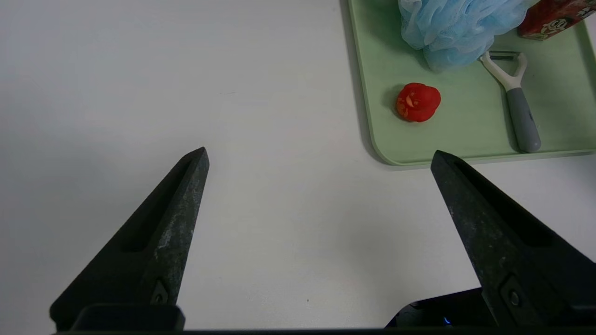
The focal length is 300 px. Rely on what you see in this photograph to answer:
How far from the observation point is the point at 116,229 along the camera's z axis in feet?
0.861

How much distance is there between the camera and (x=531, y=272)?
71mm

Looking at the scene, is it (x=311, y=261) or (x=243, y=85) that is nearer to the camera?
(x=311, y=261)

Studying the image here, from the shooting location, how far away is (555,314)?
0.214ft

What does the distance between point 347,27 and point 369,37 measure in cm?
3.0

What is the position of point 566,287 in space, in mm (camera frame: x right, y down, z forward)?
(59, 26, 65)

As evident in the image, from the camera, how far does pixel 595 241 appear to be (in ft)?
1.250

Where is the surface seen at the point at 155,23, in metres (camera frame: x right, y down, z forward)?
(-0.147, -0.150, 0.307)

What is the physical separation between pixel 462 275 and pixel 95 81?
429 mm

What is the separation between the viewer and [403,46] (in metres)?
0.371

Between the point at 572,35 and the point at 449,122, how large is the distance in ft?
0.921

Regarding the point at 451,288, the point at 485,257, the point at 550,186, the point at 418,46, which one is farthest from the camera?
the point at 550,186

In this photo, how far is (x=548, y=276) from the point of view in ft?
0.222

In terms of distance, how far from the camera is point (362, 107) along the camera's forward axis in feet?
1.126

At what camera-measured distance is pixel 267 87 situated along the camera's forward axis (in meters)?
0.322

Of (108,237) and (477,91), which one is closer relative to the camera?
(108,237)

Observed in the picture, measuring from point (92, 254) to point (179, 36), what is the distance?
0.225m

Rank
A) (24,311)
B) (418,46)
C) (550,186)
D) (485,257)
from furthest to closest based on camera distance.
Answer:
1. (550,186)
2. (418,46)
3. (24,311)
4. (485,257)

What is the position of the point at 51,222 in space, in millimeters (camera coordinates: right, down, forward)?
(-209, 45, 253)

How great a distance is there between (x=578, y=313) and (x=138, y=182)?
295 mm

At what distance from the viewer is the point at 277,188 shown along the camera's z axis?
30.3 centimetres

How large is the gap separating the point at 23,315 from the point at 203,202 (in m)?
0.161

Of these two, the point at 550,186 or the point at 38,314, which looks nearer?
the point at 38,314
